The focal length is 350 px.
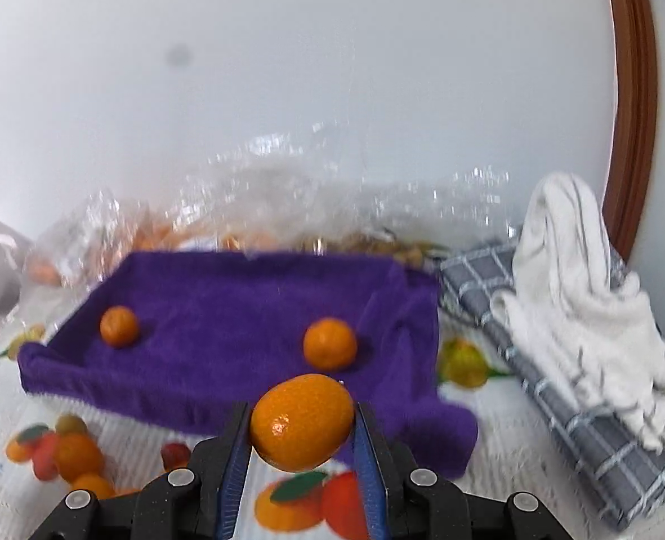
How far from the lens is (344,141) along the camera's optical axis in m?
0.371

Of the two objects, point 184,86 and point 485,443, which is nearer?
point 485,443

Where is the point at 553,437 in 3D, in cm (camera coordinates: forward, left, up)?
(20.9, -17.9, -12.2)

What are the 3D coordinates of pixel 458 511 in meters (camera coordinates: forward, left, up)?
(0.058, -0.029, -0.051)

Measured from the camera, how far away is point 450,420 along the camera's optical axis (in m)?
0.194

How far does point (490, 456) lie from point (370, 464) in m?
0.180

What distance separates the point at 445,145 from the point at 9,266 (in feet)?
2.495

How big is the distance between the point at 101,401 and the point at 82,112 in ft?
1.516

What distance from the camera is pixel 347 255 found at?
378 millimetres

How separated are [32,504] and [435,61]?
63.1 cm

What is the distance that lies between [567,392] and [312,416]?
0.754 feet

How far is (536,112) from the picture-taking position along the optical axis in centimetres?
40.8

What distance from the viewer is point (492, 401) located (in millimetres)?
248

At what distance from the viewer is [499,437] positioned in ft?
0.712

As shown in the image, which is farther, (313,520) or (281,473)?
(281,473)

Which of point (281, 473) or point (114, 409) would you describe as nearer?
point (281, 473)

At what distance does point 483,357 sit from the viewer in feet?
0.967

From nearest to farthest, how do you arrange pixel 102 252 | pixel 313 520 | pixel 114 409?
pixel 313 520 → pixel 114 409 → pixel 102 252

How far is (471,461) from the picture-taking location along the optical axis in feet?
0.660

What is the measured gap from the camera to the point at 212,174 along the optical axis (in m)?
0.433

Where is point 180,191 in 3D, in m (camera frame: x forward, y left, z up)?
(0.472, 0.221, 0.124)

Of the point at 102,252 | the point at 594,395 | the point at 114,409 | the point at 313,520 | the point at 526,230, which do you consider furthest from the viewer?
the point at 102,252

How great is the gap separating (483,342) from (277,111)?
0.374m
